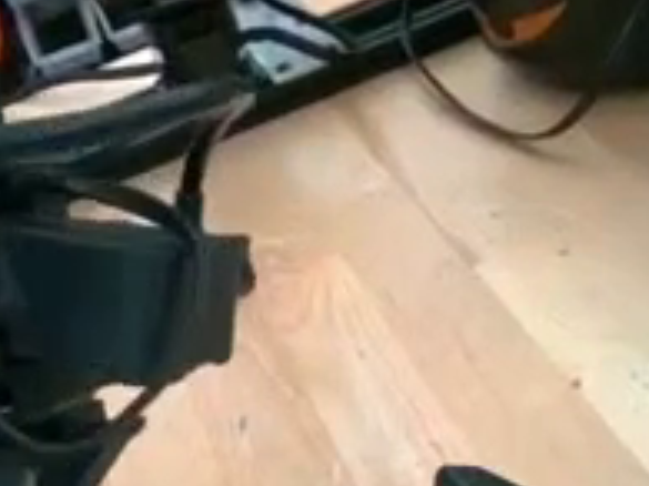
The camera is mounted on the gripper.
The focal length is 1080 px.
Question: Compare the spot at 367,284 with the spot at 68,337: which one is closer to the camera? Answer in a sentence.
Answer: Of the spot at 367,284 and the spot at 68,337, nearest the camera position is the spot at 68,337.

Question: Please tell me the depth of the spot at 537,451 as seen from the camera. Answer in a sentence.
Answer: Relative to the camera, the spot at 537,451 sits at a depth of 414 mm.

Question: which one is more distant the spot at 527,457 or the spot at 58,467
Answer in a sentence.
Answer: In terms of distance to the camera, between the spot at 527,457 and the spot at 58,467 the larger belongs to the spot at 527,457.

Question: The spot at 164,191 or the spot at 81,271, which one's closer? Answer in a sentence.
Answer: Between the spot at 164,191 and the spot at 81,271, the nearer to the camera turns out to be the spot at 81,271.

Question: Distance between the spot at 527,457 and the spot at 164,191 please
Answer in a sentence.
Answer: The actual distance between the spot at 527,457 and the spot at 164,191 is close to 310 mm.

Question: Tell me the distance between the spot at 537,451 and the spot at 367,284. Answer in a sentence.
Answer: From the spot at 537,451 to the spot at 367,284 it is 136 mm.

